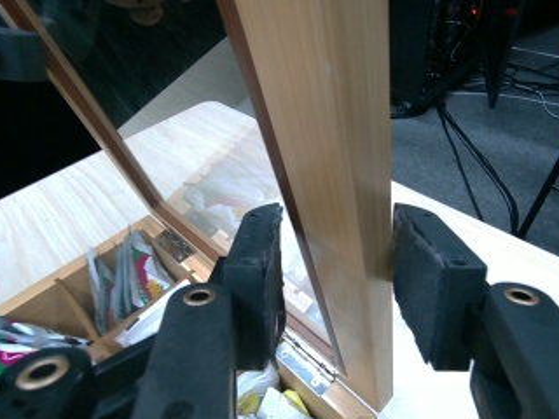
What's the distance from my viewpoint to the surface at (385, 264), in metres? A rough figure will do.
0.10 metres.
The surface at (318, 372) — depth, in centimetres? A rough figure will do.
21 centimetres.
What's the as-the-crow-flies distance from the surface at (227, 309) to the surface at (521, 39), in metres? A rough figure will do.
2.37 metres.
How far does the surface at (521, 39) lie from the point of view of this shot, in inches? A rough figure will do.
73 inches.
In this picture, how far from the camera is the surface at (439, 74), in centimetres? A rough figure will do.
168 centimetres.
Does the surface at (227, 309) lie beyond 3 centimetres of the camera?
Yes.
